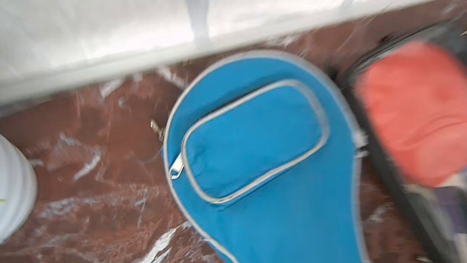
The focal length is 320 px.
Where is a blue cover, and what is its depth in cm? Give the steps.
Pixel: (263, 127)
Opposite edges: (220, 254), (363, 143)
Size in the image = √((363 − 220)² + (254 − 143)²) = 181 px
Actual size ≈ 18.1 cm
Distance from the camera = focal length × actual size / size in the image = 320 × 18.1 / 181 = 32.0 cm
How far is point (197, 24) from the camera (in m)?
0.386
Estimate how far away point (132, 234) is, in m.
0.323
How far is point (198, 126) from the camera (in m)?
0.320
